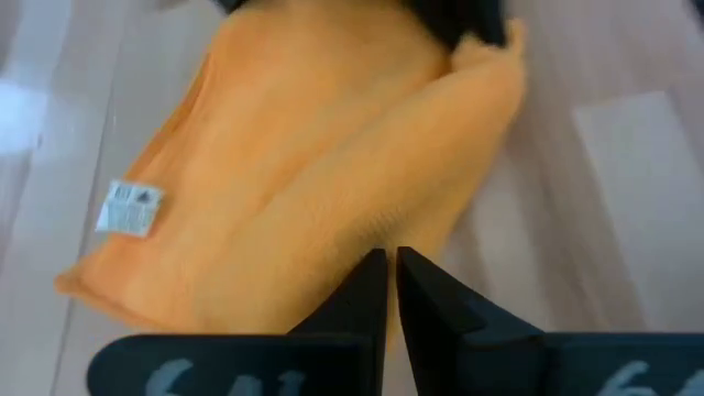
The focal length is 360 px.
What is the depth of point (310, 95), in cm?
14.4
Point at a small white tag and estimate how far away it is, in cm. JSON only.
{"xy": [133, 199], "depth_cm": 13.8}
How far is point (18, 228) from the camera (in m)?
0.185
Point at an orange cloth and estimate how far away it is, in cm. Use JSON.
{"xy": [260, 154], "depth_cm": 13.8}
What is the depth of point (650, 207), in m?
0.125
